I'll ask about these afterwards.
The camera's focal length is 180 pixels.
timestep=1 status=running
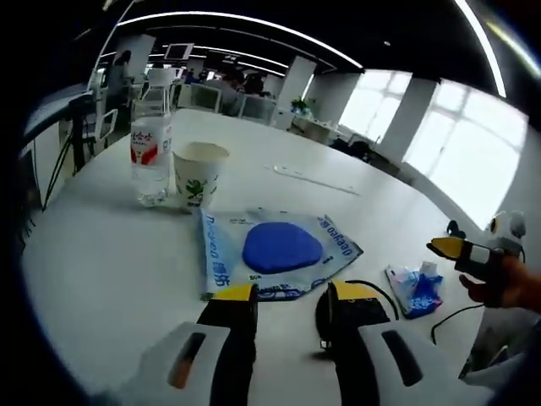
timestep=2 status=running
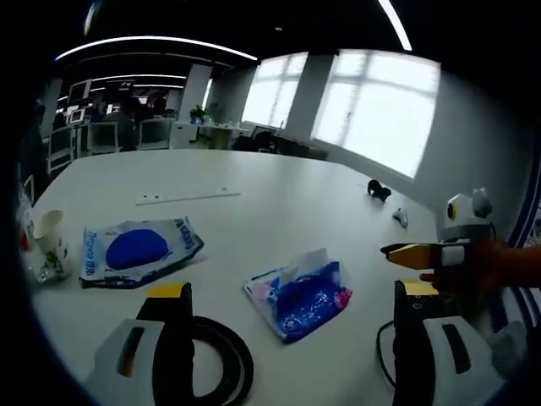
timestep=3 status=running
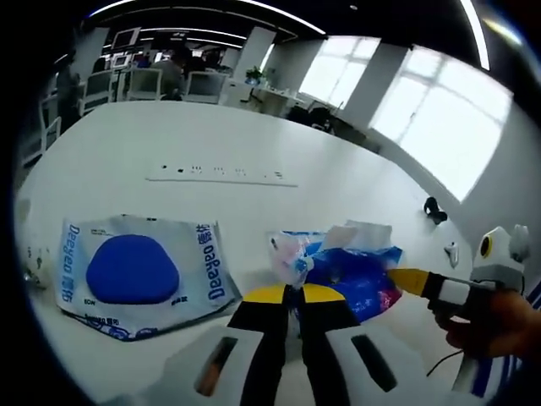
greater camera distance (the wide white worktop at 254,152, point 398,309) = The wide white worktop at 254,152.
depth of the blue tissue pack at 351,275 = 14.5 centimeters.
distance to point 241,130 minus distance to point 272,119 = -26.2 centimeters.
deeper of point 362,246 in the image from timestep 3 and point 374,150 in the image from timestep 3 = Point 374,150 in the image from timestep 3.
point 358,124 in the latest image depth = 248.7 centimeters.
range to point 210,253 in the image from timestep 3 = 16.5 centimeters.
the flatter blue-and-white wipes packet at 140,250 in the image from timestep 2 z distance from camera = 19.3 centimeters.
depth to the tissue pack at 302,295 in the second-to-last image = 21.5 centimeters.
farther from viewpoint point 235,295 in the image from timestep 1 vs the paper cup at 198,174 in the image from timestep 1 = The paper cup at 198,174 in the image from timestep 1.
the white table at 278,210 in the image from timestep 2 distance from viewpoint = 46.7 centimeters.
